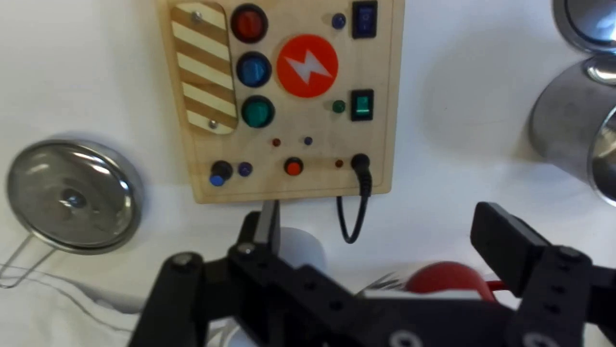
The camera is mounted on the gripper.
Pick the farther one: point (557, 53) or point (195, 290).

Point (557, 53) sits farther back.

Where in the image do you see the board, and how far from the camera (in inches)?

(308, 183), 10.3 inches

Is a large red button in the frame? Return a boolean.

true

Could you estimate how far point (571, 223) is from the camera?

Point (571, 223) sits about 12.6 inches away.

